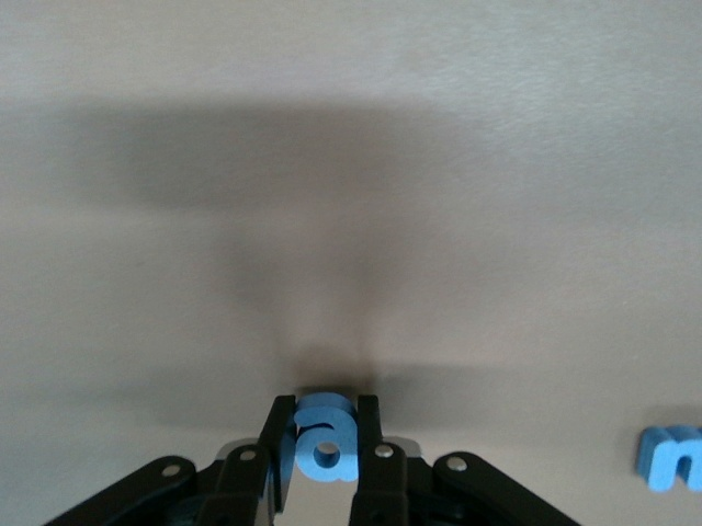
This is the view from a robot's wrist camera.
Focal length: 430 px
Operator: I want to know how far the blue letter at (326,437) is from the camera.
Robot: 14.8 centimeters
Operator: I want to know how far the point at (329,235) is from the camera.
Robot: 14.0 centimeters
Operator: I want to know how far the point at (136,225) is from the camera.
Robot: 14.1 centimeters
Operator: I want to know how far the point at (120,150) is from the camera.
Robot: 13.3 centimeters
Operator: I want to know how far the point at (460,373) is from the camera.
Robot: 15.6 centimeters
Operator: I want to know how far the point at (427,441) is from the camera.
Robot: 16.6 centimeters
